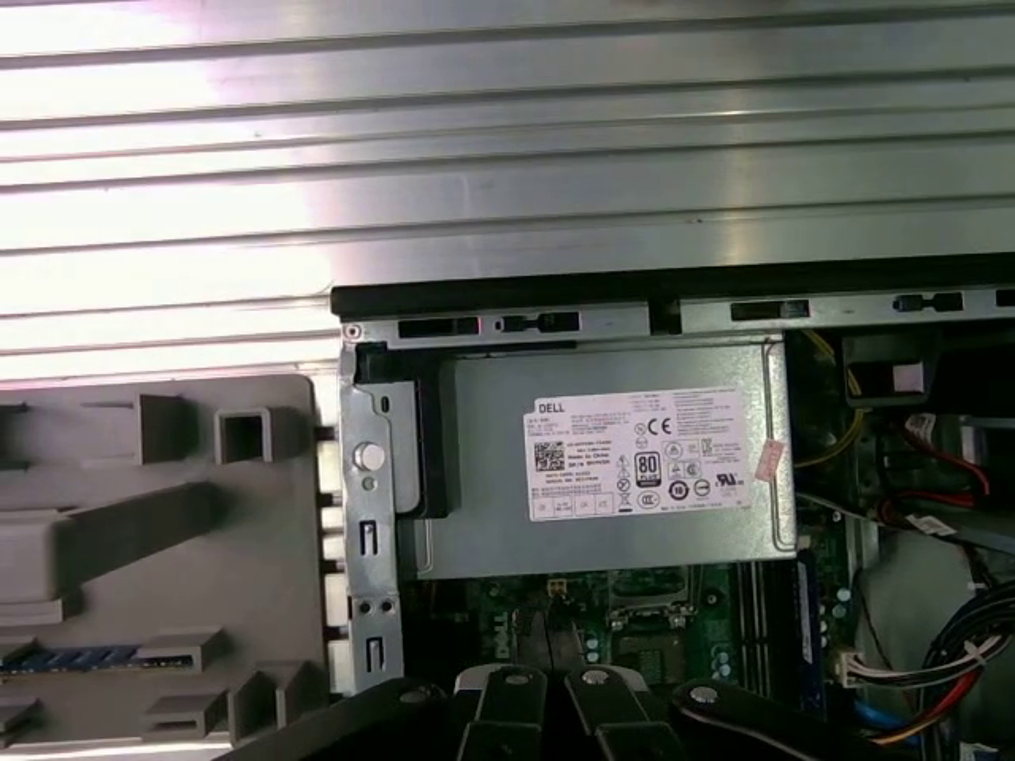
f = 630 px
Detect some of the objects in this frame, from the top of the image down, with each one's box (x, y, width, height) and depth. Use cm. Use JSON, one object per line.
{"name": "gray plastic tray", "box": [0, 376, 327, 366], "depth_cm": 37.1}
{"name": "green motherboard", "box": [468, 564, 269, 124], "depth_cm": 35.6}
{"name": "blue memory module", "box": [0, 645, 190, 34], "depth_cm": 35.3}

